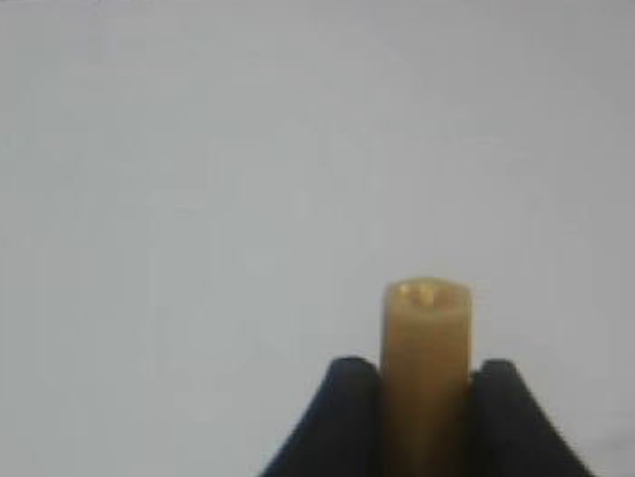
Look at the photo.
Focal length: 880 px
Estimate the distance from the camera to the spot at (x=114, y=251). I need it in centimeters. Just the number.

48.4

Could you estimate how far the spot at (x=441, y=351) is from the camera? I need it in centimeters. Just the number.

10.6

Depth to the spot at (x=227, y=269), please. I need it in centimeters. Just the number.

47.2

